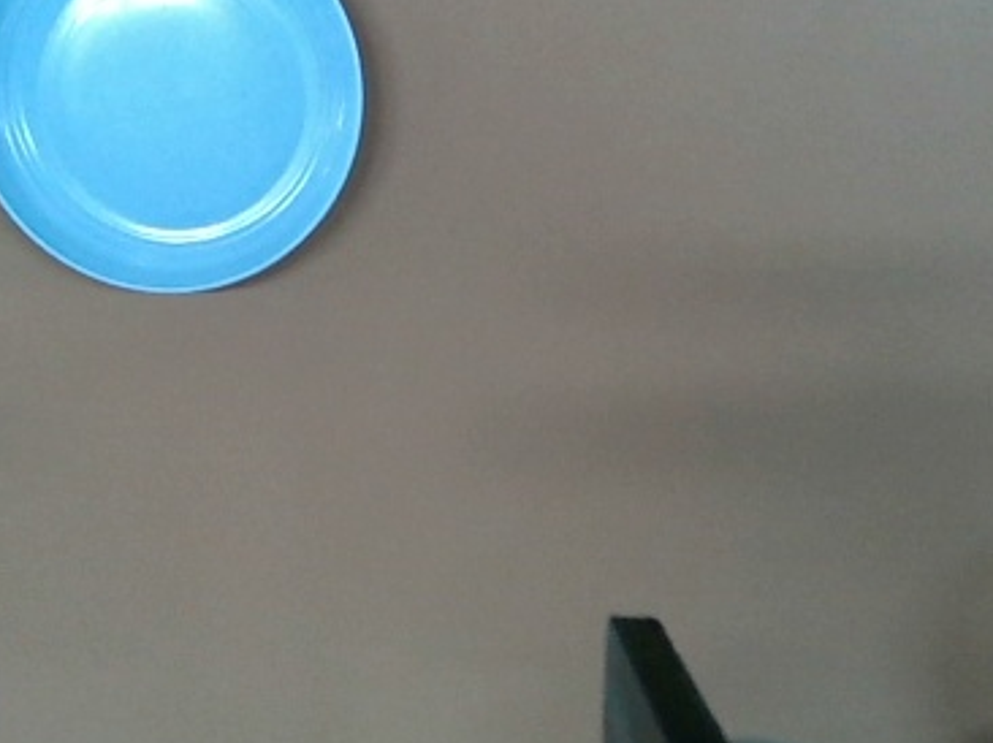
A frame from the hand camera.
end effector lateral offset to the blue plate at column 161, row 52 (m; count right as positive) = -0.093
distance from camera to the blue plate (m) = 0.524
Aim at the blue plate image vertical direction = up
